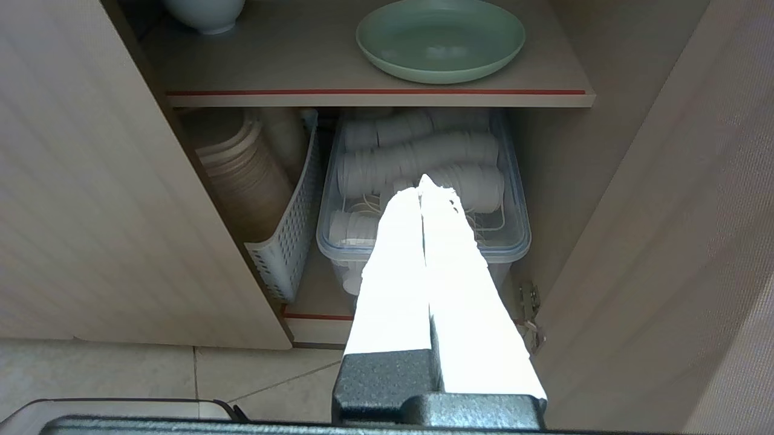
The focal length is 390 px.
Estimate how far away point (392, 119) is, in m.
0.735
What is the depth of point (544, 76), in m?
0.445
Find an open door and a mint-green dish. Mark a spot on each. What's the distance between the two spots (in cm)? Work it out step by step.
Open door: at (677, 241), depth ≈ 29.6 cm
Mint-green dish: at (441, 38), depth ≈ 52.2 cm
Difference across the image ≈ 30.3 cm
Depth difference = 52.2 - 29.6 = 22.6 cm
Total distance = sqrt(difference across the image^2 + depth difference^2) = sqrt(30.3^2 + 22.6^2) = 37.8 cm
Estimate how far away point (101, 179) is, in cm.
38.6
